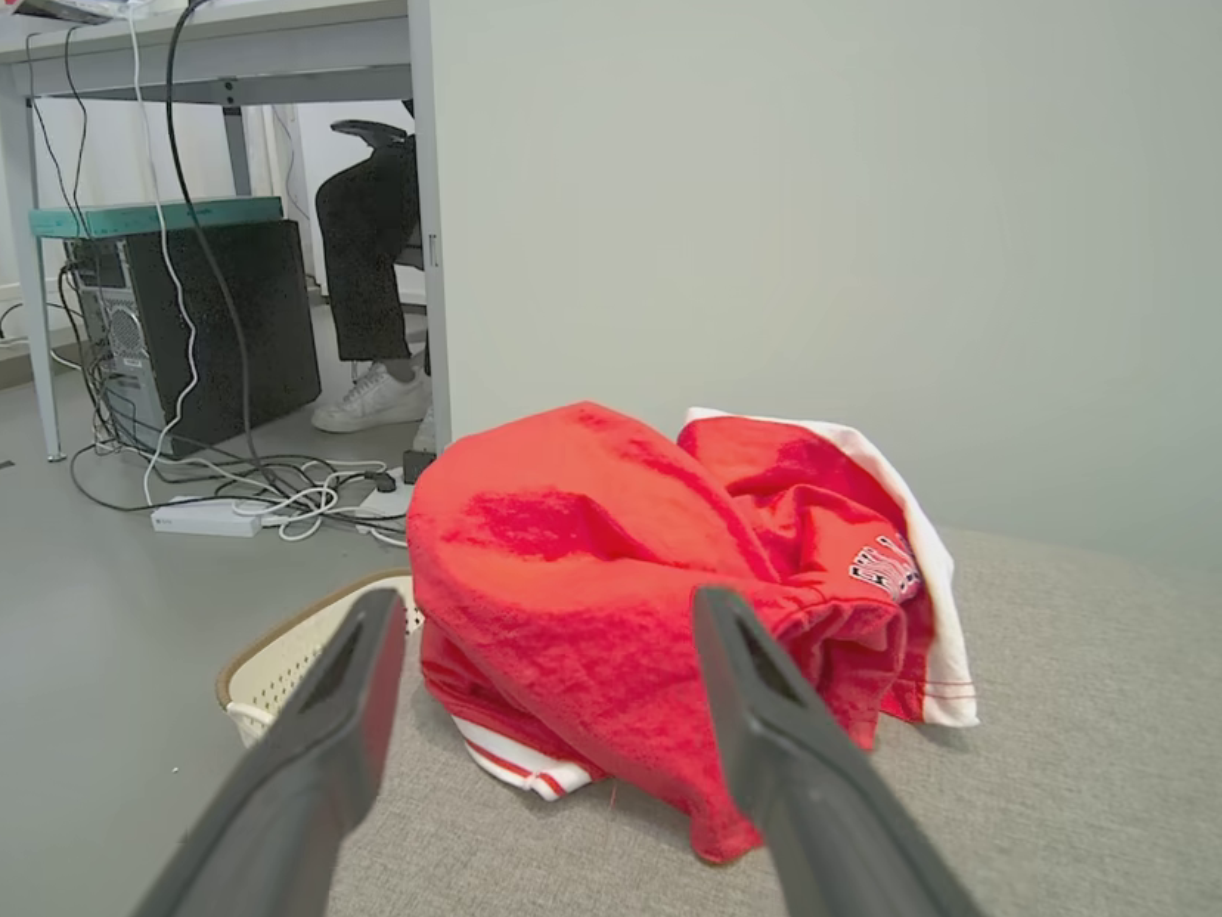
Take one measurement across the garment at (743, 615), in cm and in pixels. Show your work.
Actual size ~ 22.3 cm
Edge pixels: (423, 671), (951, 580)
Size in pixels = sqrt((951 - 423)**2 + (671 - 580)**2) = 536 px
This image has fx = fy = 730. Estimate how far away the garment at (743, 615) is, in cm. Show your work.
Depth = focal length * actual size / size in pixels = 730 * 22.3 / 536 = 30.4 cm
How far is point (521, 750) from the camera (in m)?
0.287
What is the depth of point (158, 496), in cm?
151.0
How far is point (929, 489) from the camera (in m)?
0.762
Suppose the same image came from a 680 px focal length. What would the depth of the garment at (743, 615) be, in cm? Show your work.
Depth = focal length * actual size / size in pixels = 680 * 22.3 / 536 = 28.3 cm
